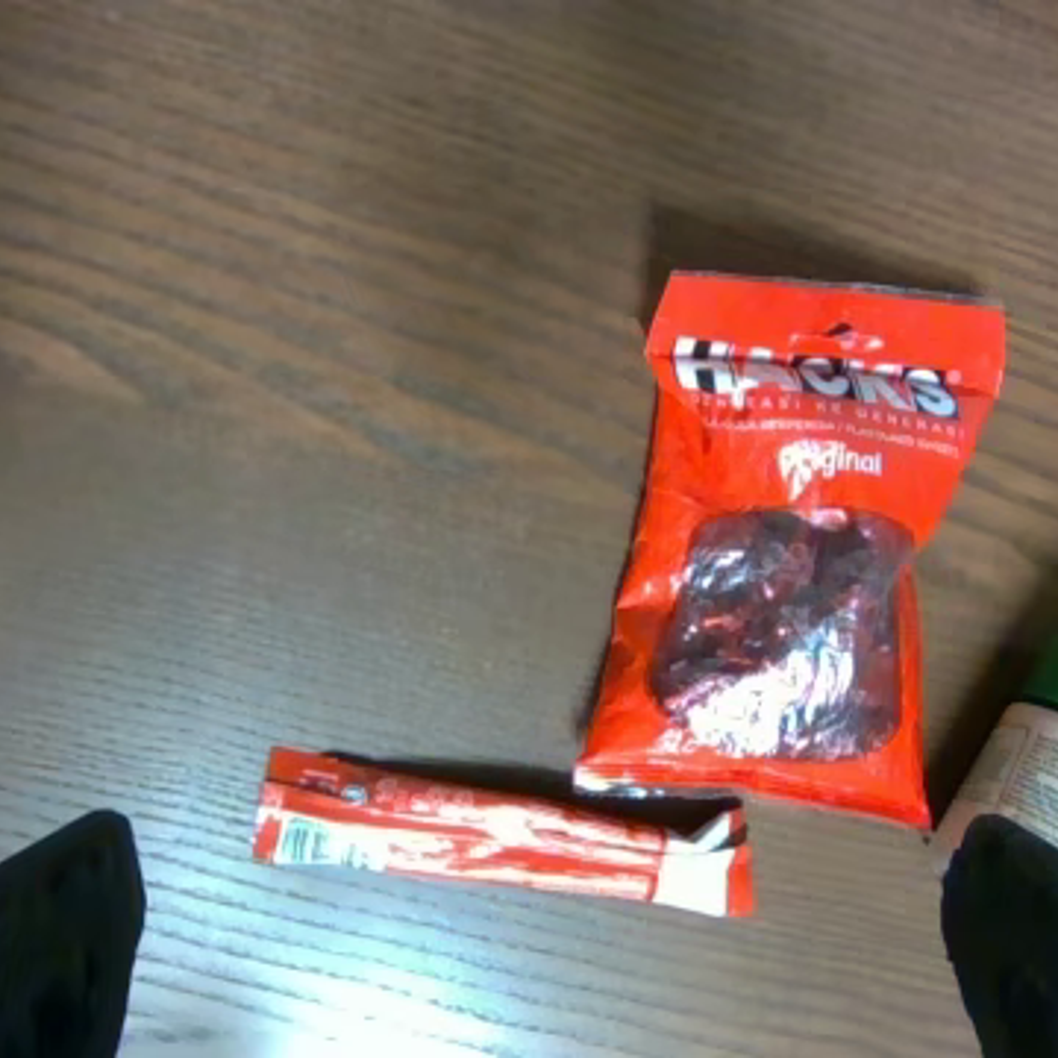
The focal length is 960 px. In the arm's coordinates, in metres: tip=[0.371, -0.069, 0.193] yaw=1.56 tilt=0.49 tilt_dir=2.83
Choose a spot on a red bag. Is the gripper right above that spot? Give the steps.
Red bag: pixel (827, 380)
Where the gripper would land: (430, 643)
Offset right in the picture ≈ 0.111 m
Offset up in the picture ≈ 0.080 m
Picture right, in the arm's axes = (cos(yaw), sin(yaw)) = (cos(1.56), sin(1.56)) = (0.011, 1.000)
Picture up, in the arm's axes = (-sin(yaw), cos(yaw)) = (-1.000, 0.011)
Move = offset right × picture right + offset up × picture up = 0.111 × (0.011, 1.000) + 0.080 × (-1.000, 0.011) = (-0.079, 0.112) m
New position = tip + move = (0.371, -0.069) + (-0.079, 0.112) = (0.292, 0.043) m
Distance to move = √((-0.079)² + 0.112²) = 0.137 m
Lined up (within 0.02 m)? 0.137 ≥ 0.02, so no
